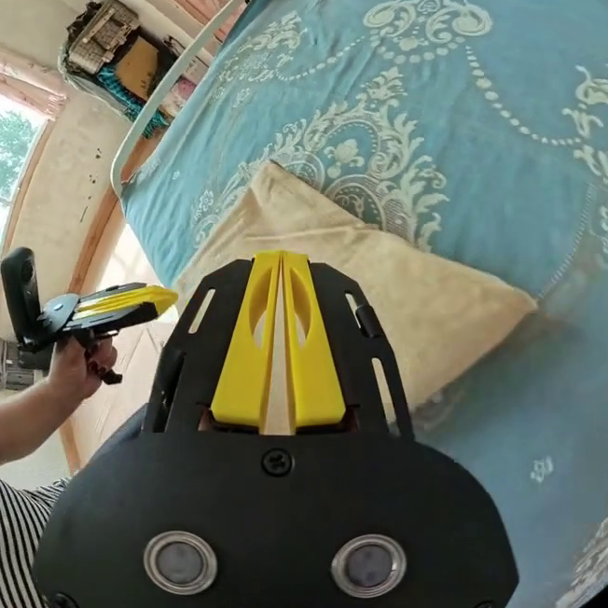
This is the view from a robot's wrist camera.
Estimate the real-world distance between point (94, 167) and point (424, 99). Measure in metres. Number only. 2.92
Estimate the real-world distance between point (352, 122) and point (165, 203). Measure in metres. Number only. 0.41
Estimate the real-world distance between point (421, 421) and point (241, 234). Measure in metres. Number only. 0.29
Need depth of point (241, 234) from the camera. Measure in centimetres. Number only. 32
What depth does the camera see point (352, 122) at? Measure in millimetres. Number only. 288
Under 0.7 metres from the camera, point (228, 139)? Yes.
